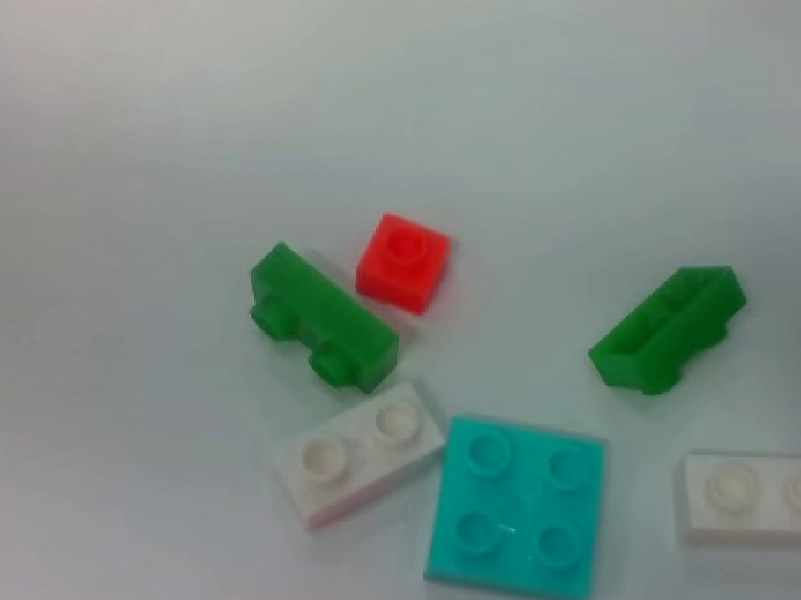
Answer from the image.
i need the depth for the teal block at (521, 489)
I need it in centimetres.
21.1 centimetres.
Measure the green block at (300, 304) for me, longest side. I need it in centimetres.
3.5 centimetres.
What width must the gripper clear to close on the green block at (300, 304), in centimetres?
1.4 centimetres.
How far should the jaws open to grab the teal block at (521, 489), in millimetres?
31 millimetres.
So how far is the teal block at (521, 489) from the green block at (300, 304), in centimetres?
5.8 centimetres.
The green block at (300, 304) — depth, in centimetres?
21.5 centimetres.
